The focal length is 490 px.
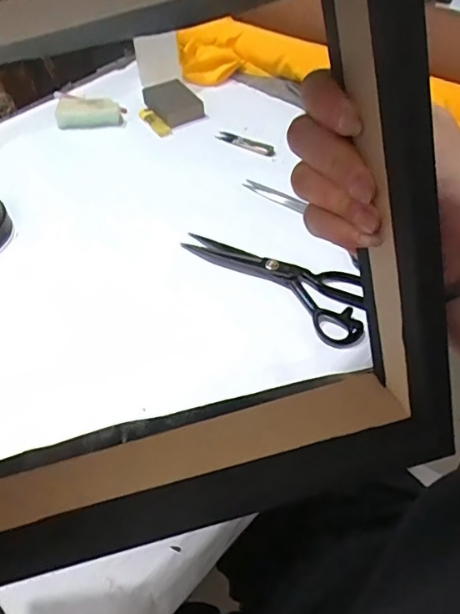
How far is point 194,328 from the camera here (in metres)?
0.62

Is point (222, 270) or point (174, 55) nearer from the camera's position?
point (222, 270)

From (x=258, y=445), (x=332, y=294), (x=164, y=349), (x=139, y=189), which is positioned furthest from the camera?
(x=139, y=189)

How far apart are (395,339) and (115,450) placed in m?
0.18

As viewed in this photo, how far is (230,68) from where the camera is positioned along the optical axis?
2.813 feet

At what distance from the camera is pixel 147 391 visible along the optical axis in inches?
24.06

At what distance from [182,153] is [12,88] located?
4.942 ft

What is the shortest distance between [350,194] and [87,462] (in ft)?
0.72

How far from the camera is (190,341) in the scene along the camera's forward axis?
0.62 meters

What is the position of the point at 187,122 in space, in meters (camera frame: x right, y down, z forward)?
(-0.070, -0.308, 0.820)

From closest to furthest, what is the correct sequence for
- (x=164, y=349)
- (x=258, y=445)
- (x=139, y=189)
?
(x=258, y=445)
(x=164, y=349)
(x=139, y=189)

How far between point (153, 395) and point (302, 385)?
30.0 cm

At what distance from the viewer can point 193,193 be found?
2.566 ft

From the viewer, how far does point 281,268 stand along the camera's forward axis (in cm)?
57.8

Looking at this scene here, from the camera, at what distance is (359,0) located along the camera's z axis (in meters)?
0.20

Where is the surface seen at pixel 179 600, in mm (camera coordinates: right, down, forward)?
(-41, 241, 404)

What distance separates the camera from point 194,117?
828 mm

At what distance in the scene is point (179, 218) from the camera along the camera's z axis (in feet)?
2.62

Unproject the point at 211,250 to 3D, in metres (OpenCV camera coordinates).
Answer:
(-0.023, -0.070, 0.614)

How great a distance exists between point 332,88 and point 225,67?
70.2cm

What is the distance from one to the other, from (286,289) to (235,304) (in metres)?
0.07

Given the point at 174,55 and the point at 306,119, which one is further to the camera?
the point at 174,55

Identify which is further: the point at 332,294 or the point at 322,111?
the point at 332,294
